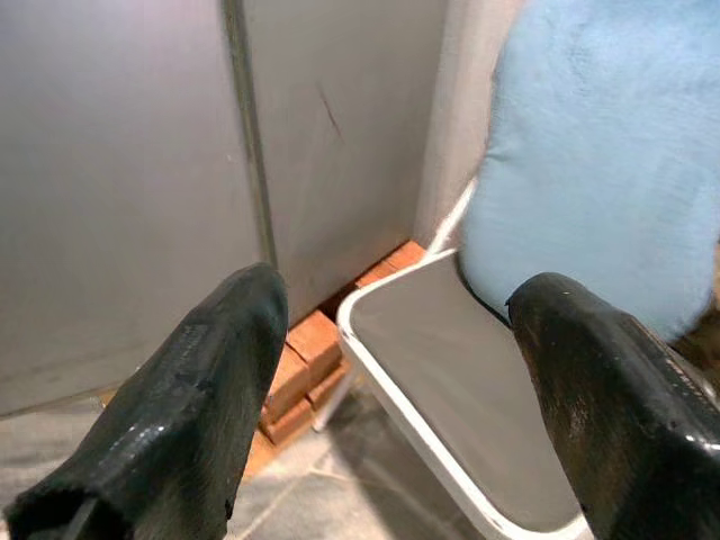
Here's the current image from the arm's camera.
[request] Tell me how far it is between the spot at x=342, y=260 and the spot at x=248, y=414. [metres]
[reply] Roughly 0.760m.
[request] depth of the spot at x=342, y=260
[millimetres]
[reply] I'd estimate 839mm.
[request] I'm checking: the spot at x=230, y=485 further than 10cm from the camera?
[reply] no
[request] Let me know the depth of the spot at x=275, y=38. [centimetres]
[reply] I'd estimate 49.6cm.
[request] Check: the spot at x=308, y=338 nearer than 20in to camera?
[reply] no
